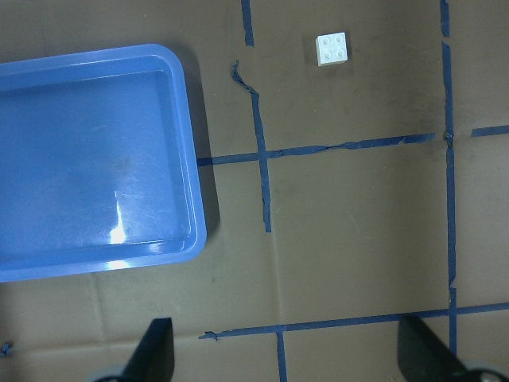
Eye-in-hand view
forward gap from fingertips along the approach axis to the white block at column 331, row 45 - 29.7 cm
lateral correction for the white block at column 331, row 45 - right
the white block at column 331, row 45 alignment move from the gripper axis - right by 7.5 cm, up by 19.6 cm
